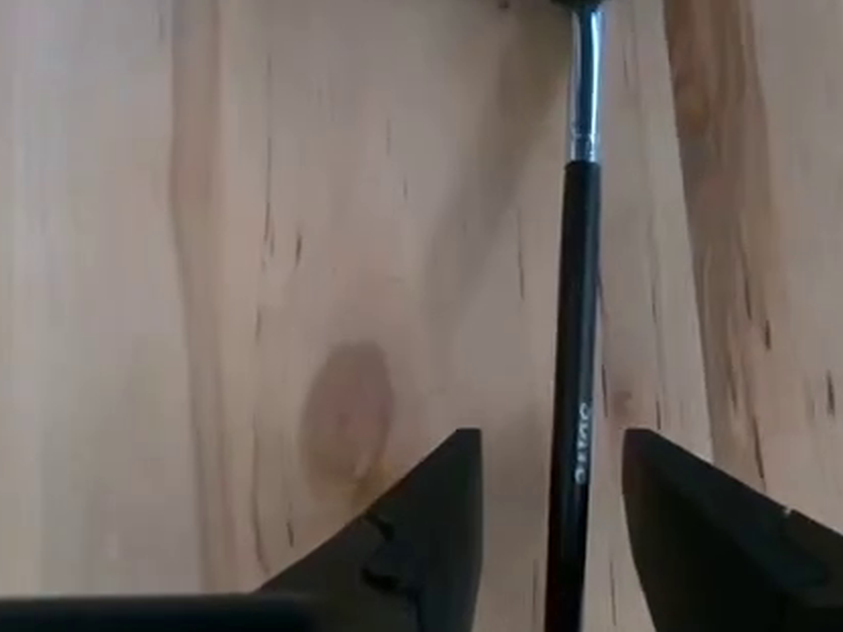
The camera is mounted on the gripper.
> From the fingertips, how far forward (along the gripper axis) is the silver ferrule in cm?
about 4.0 centimetres
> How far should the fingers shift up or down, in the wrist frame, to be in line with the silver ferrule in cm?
6.8 centimetres up
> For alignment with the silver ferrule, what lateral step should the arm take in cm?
0.6 centimetres to the right
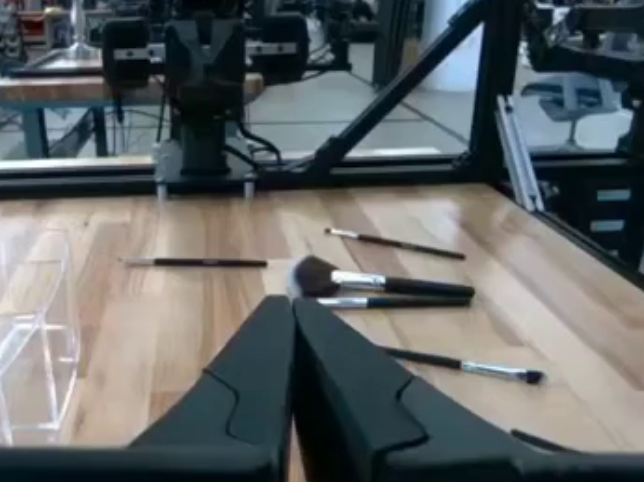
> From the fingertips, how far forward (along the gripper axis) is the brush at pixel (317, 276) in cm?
about 36.8 centimetres
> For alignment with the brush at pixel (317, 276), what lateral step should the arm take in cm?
5.0 centimetres to the right
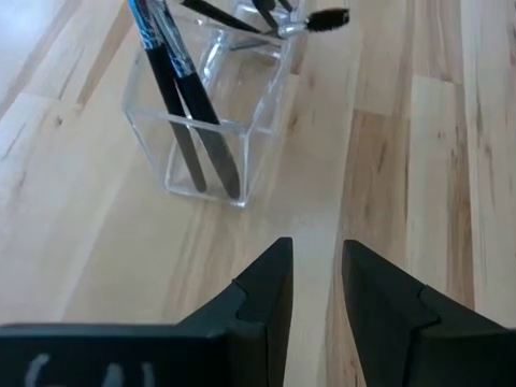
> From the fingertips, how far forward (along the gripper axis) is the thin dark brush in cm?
about 5.4 centimetres
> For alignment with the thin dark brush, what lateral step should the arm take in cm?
0.4 centimetres to the right
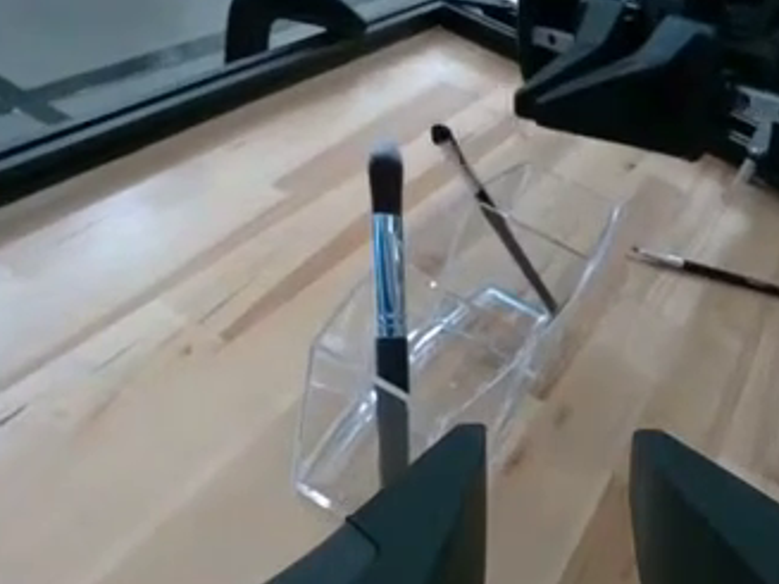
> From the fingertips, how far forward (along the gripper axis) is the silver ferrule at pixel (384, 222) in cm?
about 18.2 centimetres
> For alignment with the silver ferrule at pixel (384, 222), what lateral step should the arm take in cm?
5.4 centimetres to the left
